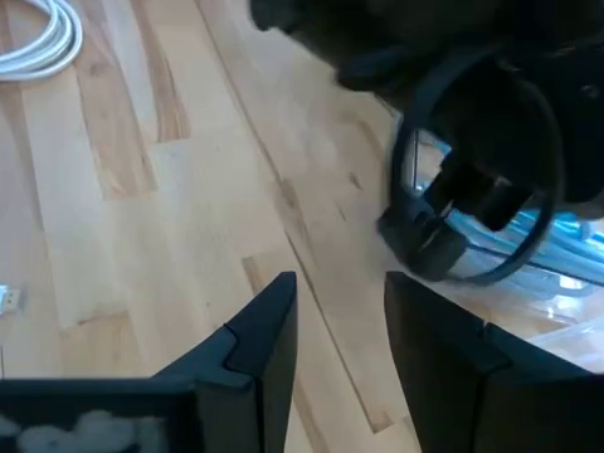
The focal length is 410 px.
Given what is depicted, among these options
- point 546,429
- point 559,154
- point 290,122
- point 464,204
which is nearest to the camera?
point 546,429

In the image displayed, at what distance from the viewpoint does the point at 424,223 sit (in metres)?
0.21

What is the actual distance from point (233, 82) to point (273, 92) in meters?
0.04

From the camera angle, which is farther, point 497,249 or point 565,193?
point 497,249

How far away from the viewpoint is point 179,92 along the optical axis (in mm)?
398

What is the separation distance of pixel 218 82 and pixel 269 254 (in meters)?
0.20

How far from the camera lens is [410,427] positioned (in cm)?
29.0

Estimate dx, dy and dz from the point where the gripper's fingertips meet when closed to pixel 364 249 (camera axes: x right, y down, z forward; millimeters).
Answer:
(41, 2, 244)

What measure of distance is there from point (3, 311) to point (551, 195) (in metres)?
0.32

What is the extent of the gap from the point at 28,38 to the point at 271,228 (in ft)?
0.99

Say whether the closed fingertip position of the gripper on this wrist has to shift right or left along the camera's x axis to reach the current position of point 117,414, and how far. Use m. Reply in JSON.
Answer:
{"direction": "left", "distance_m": 0.029}

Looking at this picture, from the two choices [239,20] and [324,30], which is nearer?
[324,30]

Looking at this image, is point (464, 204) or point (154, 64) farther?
point (154, 64)

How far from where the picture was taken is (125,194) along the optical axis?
33.5 centimetres

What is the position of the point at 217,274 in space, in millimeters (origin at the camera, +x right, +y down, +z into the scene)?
(-65, 37, 318)

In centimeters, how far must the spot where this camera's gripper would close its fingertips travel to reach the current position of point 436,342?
3.2

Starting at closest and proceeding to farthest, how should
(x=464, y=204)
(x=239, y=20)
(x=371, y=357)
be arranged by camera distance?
(x=464, y=204) → (x=371, y=357) → (x=239, y=20)

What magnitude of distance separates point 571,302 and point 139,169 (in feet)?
1.33

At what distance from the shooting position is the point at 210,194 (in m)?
0.35

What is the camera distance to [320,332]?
0.31m

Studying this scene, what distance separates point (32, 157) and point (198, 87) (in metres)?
0.16

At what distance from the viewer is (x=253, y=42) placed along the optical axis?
0.45 m

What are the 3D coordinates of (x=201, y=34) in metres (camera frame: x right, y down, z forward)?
(-0.108, -0.208, 0.443)

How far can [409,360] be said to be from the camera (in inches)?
3.76

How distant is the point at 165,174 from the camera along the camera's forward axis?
35.1 cm

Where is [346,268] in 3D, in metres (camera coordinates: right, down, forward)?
(0.037, 0.035, 0.341)

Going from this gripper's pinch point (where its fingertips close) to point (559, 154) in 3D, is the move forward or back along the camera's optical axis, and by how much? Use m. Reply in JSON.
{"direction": "forward", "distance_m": 0.033}
